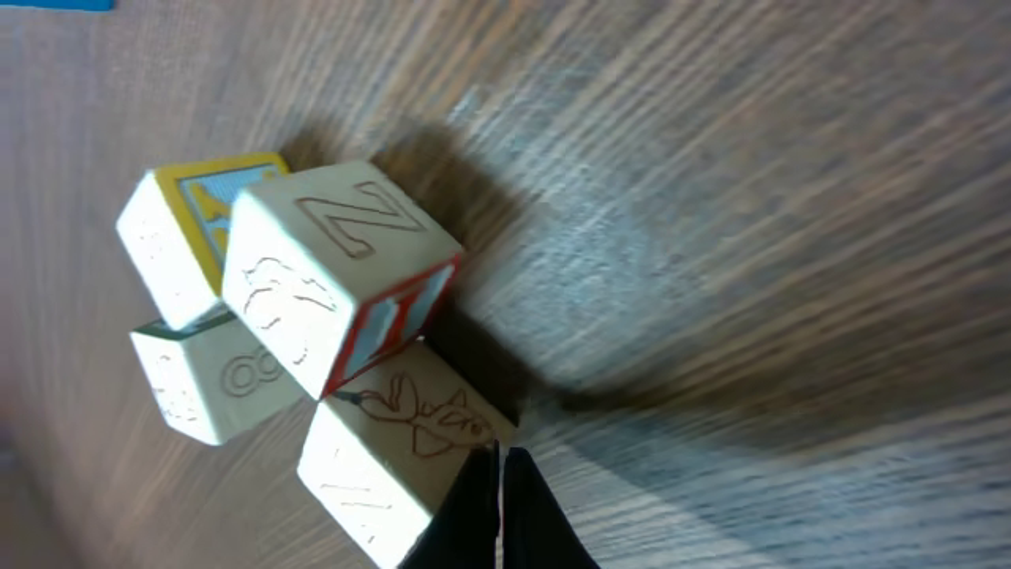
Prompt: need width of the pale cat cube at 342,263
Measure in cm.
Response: about 3.8cm

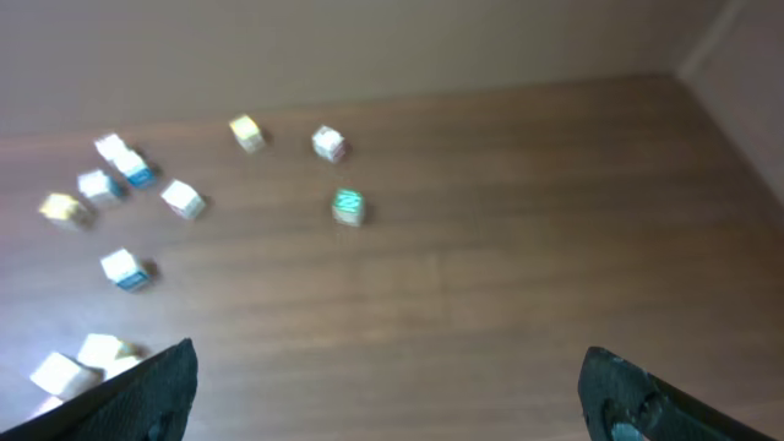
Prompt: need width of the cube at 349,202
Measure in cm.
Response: about 4.2cm

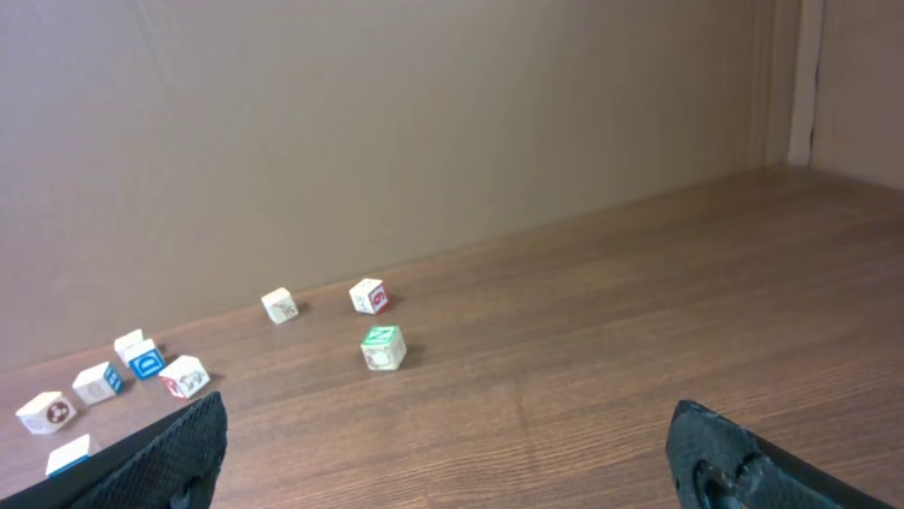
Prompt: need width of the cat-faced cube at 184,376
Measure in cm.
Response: about 4.0cm

